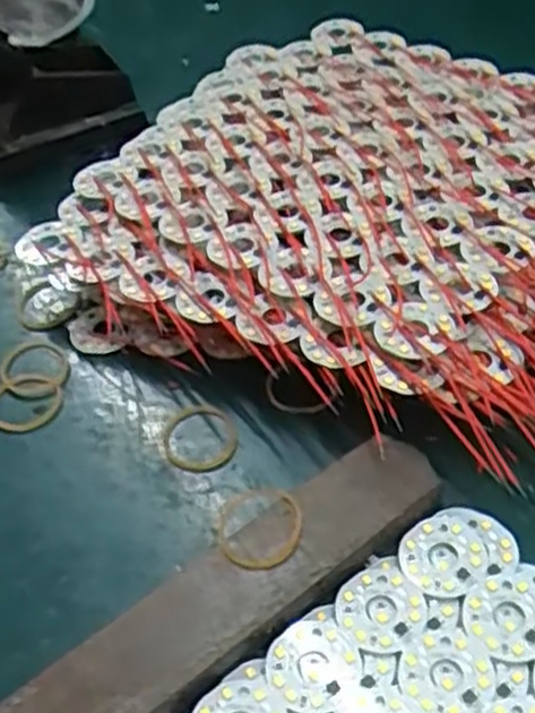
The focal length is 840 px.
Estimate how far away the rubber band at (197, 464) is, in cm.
35.1
